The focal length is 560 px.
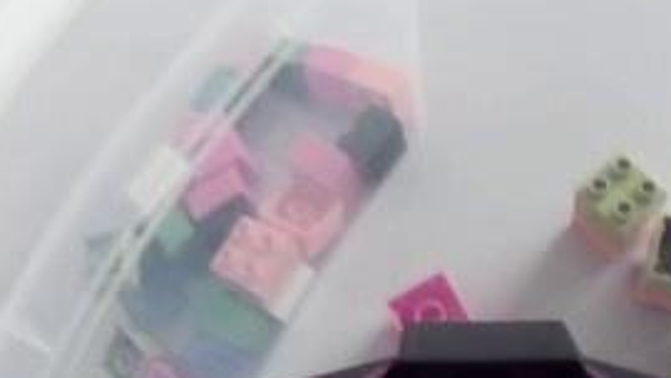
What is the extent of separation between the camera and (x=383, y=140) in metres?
0.289

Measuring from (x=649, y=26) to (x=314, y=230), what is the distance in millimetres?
247

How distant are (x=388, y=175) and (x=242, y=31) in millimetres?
178

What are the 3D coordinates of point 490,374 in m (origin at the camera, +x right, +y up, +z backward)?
(0.025, -0.031, -0.088)

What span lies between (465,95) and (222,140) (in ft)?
0.628

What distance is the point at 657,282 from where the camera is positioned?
20.7 cm

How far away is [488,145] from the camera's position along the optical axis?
1.002 ft

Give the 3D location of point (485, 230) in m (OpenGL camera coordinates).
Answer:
(0.077, -0.021, -0.282)

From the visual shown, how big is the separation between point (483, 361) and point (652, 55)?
0.294 metres

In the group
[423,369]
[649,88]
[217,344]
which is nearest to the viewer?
[423,369]

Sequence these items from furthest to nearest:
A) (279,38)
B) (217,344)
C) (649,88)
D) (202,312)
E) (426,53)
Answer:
(426,53) > (649,88) > (217,344) > (202,312) > (279,38)

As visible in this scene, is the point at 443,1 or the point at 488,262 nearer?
the point at 488,262

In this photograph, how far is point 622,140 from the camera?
0.921 feet

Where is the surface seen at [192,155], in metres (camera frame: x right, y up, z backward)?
(-0.040, 0.009, -0.154)

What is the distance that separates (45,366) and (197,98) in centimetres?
8.2

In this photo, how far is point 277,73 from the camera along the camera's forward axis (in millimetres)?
186

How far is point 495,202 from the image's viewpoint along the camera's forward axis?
28.7 cm

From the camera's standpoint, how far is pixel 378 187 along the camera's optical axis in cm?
31.2

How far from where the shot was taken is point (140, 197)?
0.145 meters

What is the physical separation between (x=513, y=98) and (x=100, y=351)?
0.256 metres

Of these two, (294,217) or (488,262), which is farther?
(488,262)

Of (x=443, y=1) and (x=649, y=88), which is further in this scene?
(x=443, y=1)

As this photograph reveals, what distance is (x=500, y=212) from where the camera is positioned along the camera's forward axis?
28.4 cm
